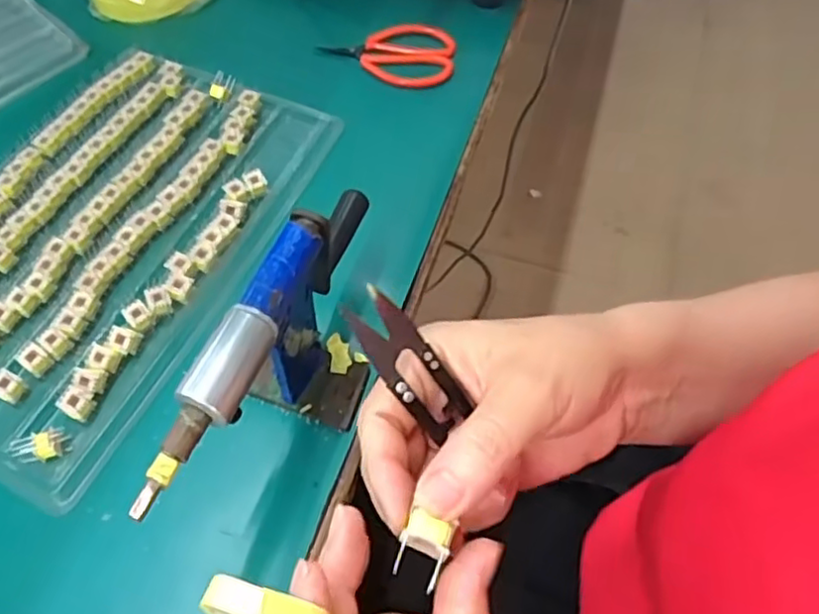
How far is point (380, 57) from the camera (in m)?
0.546
